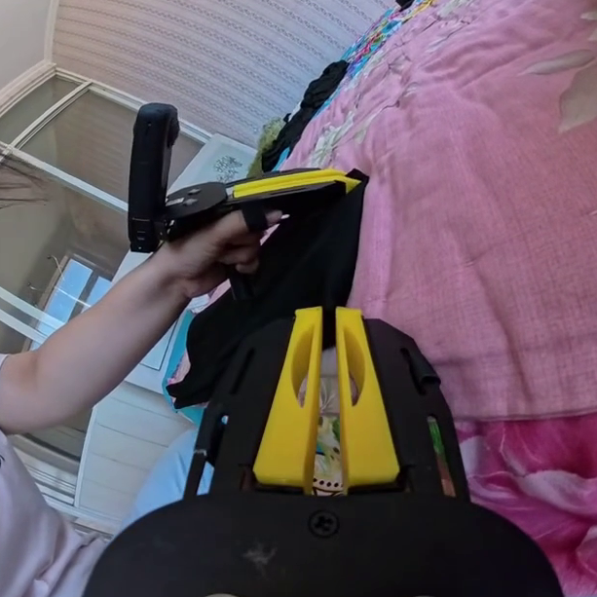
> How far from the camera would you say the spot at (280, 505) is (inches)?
approximately 1.8 inches
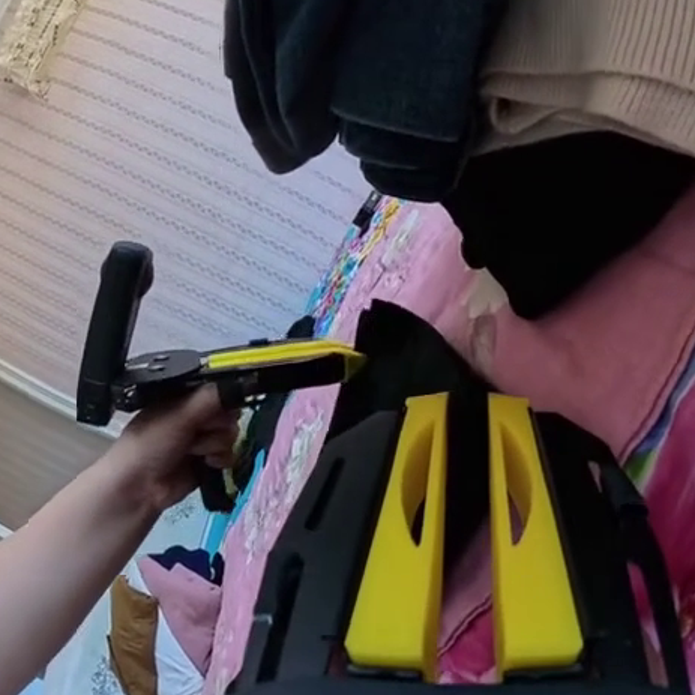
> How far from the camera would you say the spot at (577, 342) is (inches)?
approximately 8.1 inches
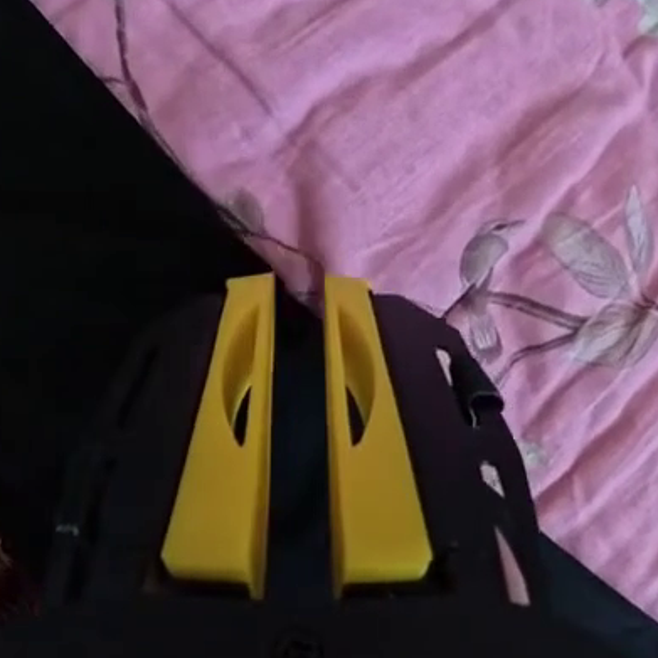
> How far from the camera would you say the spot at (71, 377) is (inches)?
approximately 8.8 inches
